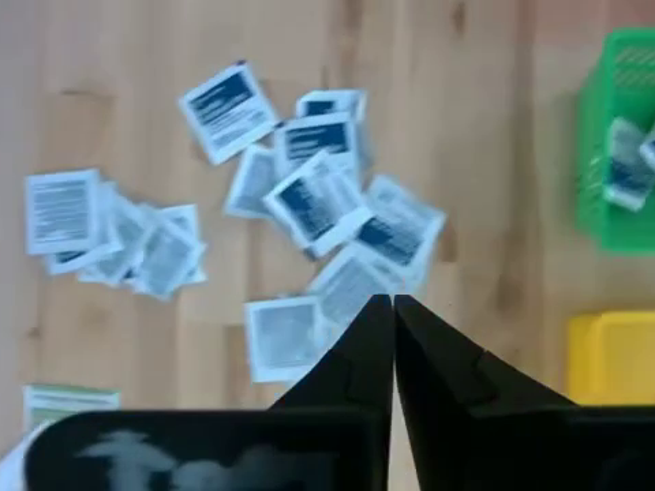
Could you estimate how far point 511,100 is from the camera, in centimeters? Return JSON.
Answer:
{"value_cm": 27.1}
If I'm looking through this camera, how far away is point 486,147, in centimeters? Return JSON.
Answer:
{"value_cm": 27.3}
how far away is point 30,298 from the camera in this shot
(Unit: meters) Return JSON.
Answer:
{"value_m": 0.298}
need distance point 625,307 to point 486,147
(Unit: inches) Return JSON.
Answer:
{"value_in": 5.3}
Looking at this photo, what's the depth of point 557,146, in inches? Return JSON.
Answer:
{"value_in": 10.6}
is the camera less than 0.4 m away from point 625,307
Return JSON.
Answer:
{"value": true}
